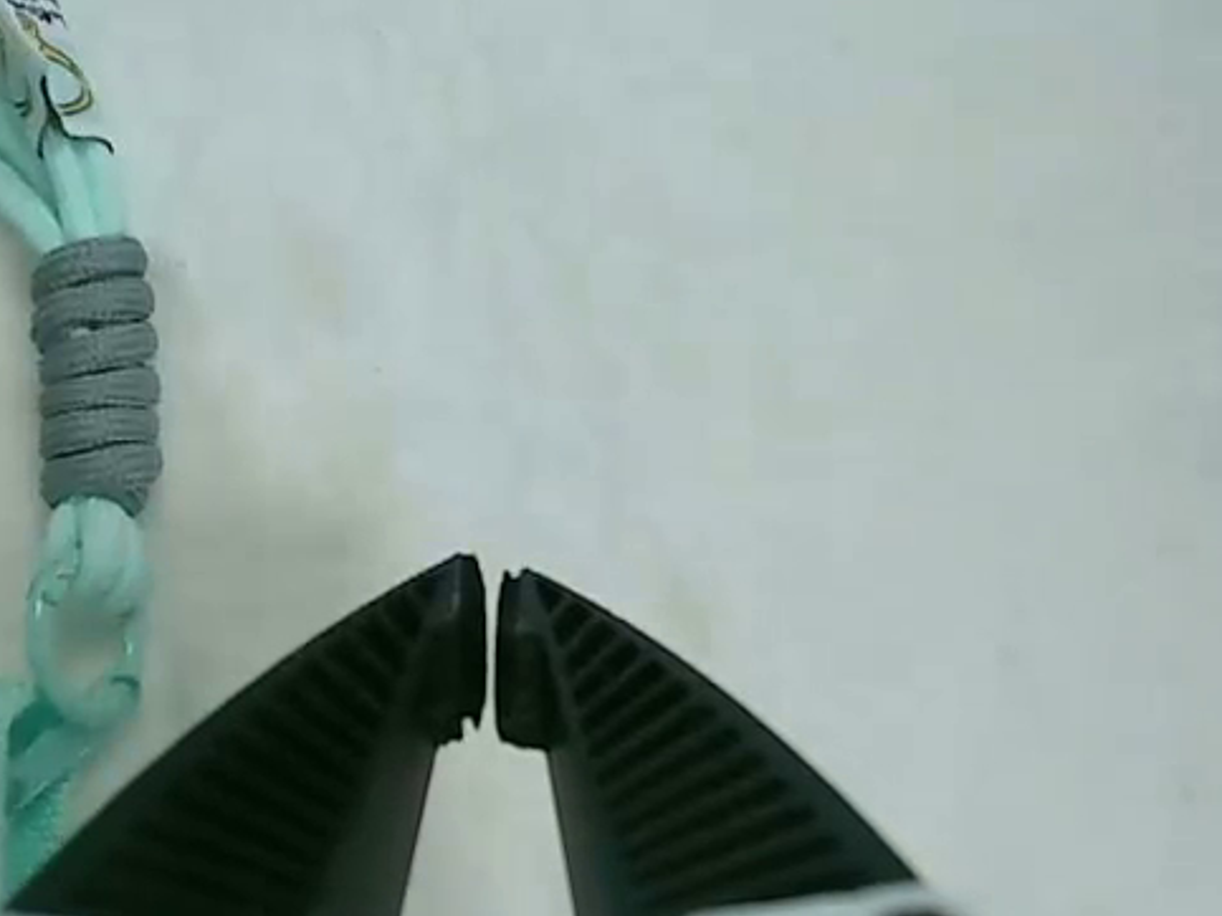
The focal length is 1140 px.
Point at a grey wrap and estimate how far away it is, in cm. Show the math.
Position in the image: (89, 294)
Opposite edges: (90, 241), (103, 497)
Apparent size = √((103 - 90)² + (497 - 241)²) = 256 px
True size ≈ 3.8 cm
Depth = focal length × true size / apparent size = 1140 × 3.8 / 256 = 16.9 cm
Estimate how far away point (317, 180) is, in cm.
18.2
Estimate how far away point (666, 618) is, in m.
0.17
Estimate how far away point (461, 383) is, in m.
0.18
